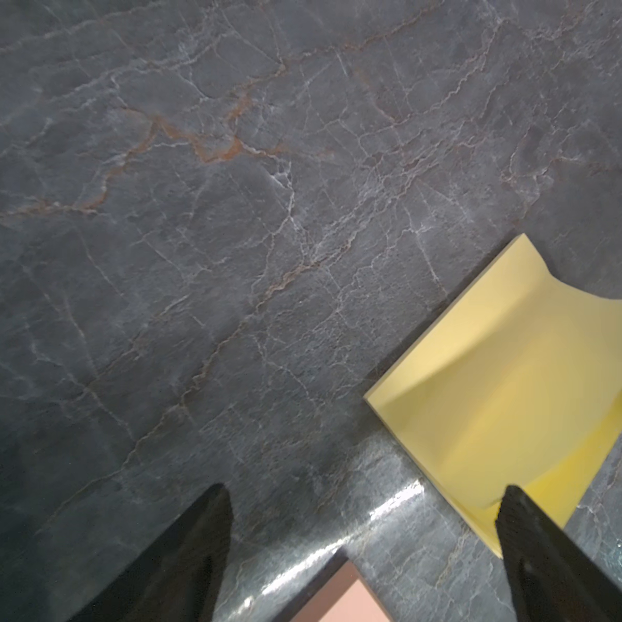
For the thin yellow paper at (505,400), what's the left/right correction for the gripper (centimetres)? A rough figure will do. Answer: 6cm to the right
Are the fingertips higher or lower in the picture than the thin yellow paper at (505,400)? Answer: Lower
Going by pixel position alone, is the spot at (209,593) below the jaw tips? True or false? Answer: True
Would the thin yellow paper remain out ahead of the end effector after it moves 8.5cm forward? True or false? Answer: False
